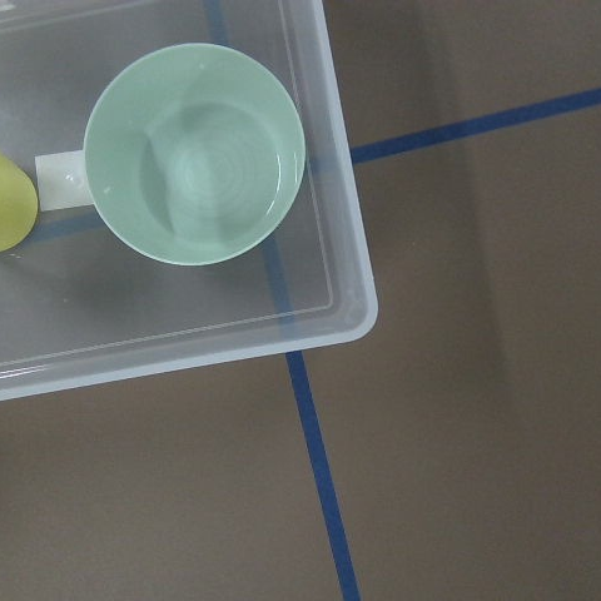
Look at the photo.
What width must the gripper clear to close on the pale green bowl at pixel (195,144)? Use cm. Just the number.
Answer: 12.0
Estimate the distance between the camera and the box at pixel (66,309). Use cm. Just the number.
Answer: 35.1
how far away is the pale green bowl at pixel (195,144) from the camera in this shot
Use cm. Just the number.
Answer: 34.9
